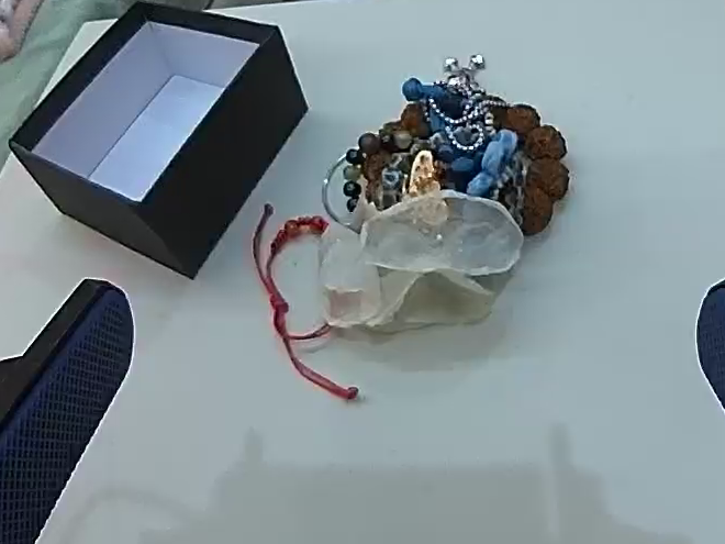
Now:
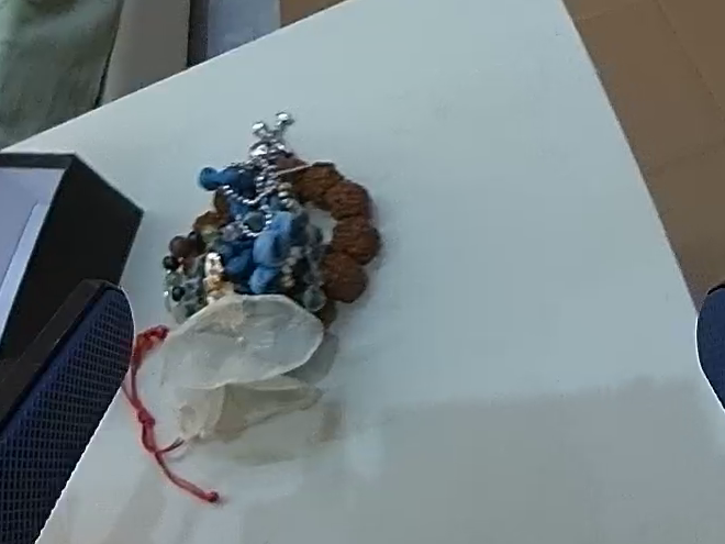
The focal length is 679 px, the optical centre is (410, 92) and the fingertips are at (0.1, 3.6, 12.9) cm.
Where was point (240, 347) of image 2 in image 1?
[436, 245]
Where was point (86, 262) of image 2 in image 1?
[245, 140]
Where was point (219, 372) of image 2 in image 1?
[416, 261]
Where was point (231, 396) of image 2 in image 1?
[418, 287]
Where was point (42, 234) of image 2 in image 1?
[225, 91]
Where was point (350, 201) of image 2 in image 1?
[553, 145]
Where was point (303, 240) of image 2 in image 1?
[513, 164]
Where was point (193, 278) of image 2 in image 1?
[394, 172]
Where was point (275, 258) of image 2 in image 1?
[499, 168]
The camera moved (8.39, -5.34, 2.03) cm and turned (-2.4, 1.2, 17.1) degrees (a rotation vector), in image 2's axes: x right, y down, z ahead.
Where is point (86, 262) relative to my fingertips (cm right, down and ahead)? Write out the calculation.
In image 1: (245, 140)
Lens distortion: too large to triangulate
Depth ≈ 29.8 cm
Right of the camera ≈ -15.9 cm
Down from the camera ≈ 8.3 cm
From the fingertips = (right, down, depth) − fingertips = (-15.9, 8.3, 29.8) − (0.1, 3.6, 12.9) = (-16.0, 4.7, 16.9) cm
Is that point where the fingertips would close? no
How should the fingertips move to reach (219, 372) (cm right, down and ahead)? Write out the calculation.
In image 1: (416, 261)
Lens distortion: too large to triangulate
Depth ≈ 22.6 cm
Right of the camera ≈ -7.0 cm
Down from the camera ≈ 10.2 cm
From the fingertips = (right, down, depth) − fingertips = (-7.0, 10.2, 22.6) − (0.1, 3.6, 12.9) = (-7.1, 6.6, 9.7) cm
Is that point where the fingertips would close? no
